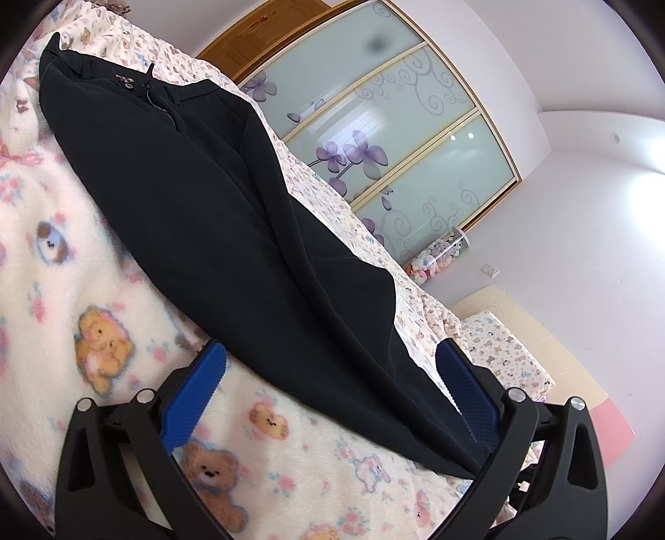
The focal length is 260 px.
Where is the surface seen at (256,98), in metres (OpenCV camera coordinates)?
(-0.663, -1.525, 1.807)

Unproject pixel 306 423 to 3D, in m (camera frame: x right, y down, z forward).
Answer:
(-0.015, 0.087, 0.128)

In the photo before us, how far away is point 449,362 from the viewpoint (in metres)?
0.095

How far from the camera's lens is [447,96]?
180.2 cm

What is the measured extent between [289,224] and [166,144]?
0.423 ft

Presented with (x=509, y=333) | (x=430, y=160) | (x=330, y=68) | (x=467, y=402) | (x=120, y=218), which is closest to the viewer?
(x=467, y=402)

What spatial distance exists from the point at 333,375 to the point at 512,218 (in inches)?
97.32

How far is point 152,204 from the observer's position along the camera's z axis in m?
0.121

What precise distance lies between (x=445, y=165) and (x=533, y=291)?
55.02 inches

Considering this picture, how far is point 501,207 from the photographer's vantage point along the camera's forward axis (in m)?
2.127

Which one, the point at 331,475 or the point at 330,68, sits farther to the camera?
the point at 330,68

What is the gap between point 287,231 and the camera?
0.219 m

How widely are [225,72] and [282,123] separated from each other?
881 mm

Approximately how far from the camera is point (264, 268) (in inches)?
6.97

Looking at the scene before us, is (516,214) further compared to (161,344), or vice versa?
(516,214)

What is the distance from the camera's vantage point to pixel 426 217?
2.269 meters

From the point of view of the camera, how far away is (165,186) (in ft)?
0.444

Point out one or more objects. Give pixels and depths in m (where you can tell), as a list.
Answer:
- cream teddy-bear blanket (62, 291)
- pillow (503, 353): 0.965 m
